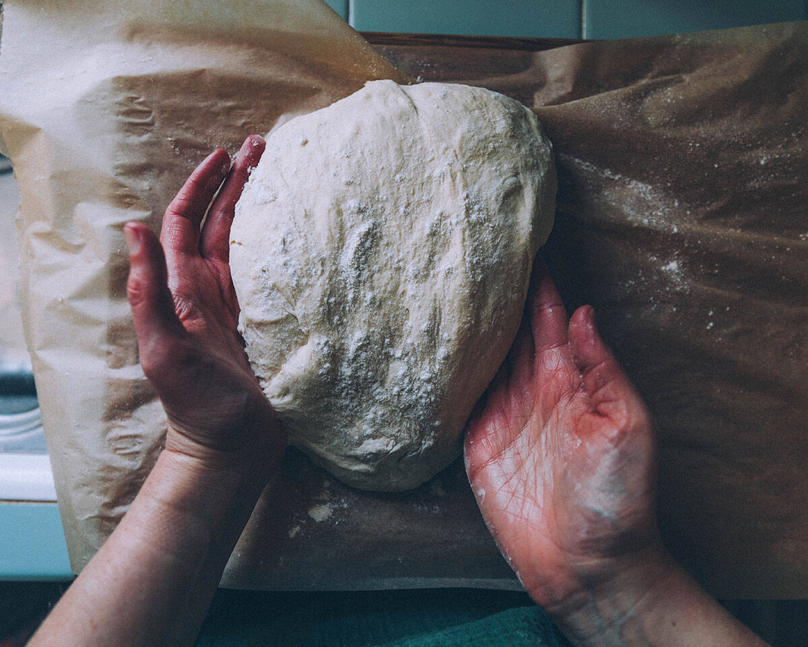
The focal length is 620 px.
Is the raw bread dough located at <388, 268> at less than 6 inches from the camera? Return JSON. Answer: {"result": false}
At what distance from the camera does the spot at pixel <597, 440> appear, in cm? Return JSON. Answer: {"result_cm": 29.8}
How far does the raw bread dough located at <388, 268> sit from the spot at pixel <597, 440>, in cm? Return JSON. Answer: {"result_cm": 13.3}
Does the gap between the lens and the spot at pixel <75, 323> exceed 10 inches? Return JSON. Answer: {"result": true}
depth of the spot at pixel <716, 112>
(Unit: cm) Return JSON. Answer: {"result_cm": 39.5}
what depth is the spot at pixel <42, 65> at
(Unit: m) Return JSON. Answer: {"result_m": 0.378}
